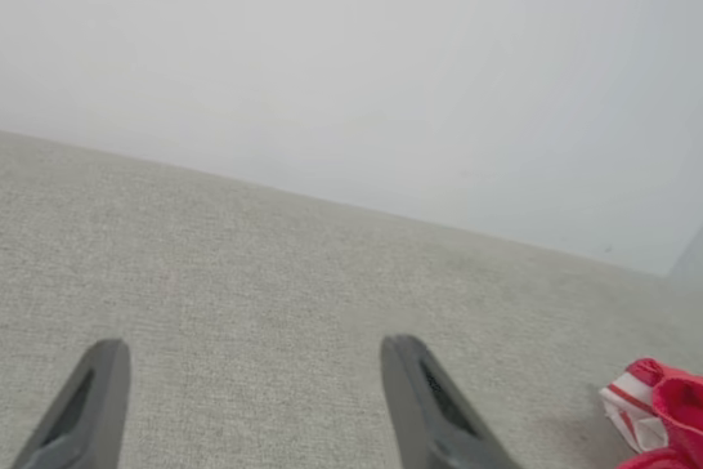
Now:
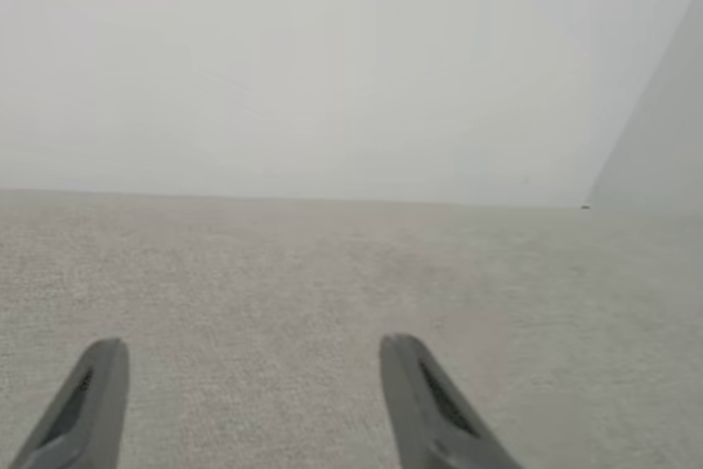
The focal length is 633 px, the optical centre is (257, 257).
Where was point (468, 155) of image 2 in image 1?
[551, 217]
